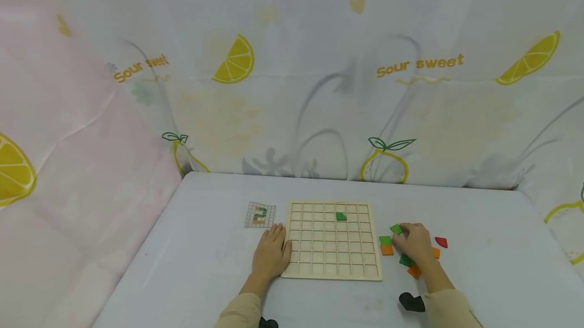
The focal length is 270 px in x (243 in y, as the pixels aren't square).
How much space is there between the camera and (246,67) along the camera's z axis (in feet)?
1.83

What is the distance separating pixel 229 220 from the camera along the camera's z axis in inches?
26.52

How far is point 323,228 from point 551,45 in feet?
1.96

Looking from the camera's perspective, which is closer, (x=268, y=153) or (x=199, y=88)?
(x=199, y=88)

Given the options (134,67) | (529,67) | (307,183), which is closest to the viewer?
(529,67)

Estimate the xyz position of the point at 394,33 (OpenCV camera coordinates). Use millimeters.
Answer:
(182, -258, 460)

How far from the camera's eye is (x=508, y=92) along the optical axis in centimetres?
51.4

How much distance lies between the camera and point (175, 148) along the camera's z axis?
79.8cm

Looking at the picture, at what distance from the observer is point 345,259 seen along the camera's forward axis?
582 millimetres

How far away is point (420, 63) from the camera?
19.93 inches

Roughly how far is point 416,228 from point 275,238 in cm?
31.3

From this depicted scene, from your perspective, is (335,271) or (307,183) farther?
(307,183)

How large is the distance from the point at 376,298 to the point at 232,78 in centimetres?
58.5

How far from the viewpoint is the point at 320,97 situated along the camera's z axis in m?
0.59

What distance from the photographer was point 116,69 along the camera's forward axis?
1.967 feet

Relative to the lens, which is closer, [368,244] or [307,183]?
[368,244]

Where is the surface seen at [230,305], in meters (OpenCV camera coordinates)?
(-0.102, 0.265, 0.459)

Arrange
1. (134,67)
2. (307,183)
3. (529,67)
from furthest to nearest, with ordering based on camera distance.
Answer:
(307,183) > (134,67) > (529,67)

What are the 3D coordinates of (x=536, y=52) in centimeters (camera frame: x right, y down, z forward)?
(44.4, -22.5, 45.3)

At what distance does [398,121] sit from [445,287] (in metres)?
0.39

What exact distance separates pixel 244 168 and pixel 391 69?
48.4 centimetres

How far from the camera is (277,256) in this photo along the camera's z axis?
56.6 cm

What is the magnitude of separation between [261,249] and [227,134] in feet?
1.09
